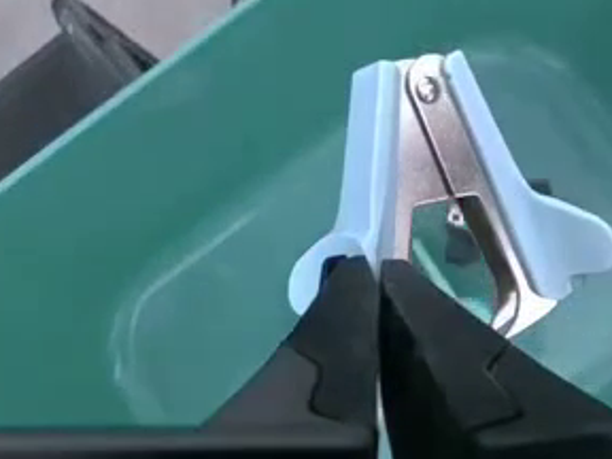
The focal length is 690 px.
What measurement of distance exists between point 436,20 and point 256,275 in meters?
0.130

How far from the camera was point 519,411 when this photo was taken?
63 mm

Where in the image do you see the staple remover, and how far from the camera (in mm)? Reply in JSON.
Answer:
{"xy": [449, 192], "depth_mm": 127}

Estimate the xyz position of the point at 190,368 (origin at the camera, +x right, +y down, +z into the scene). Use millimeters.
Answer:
(-50, 60, 303)

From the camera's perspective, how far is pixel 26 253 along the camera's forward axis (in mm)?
227

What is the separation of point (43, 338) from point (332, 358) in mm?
214

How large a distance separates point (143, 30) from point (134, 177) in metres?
1.060

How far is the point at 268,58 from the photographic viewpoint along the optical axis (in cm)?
21.6

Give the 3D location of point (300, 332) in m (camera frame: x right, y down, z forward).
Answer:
(-0.001, 0.012, 0.080)

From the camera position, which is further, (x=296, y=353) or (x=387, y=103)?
(x=387, y=103)

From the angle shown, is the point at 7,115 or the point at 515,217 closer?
the point at 515,217

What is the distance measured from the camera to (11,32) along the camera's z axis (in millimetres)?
1254

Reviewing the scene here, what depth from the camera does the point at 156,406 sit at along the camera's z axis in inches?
11.98

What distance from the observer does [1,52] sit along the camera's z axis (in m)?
1.256

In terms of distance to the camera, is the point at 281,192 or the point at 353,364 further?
the point at 281,192

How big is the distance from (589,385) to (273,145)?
0.522 ft

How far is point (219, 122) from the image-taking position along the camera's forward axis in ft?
0.773

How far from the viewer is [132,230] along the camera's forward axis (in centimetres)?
26.7
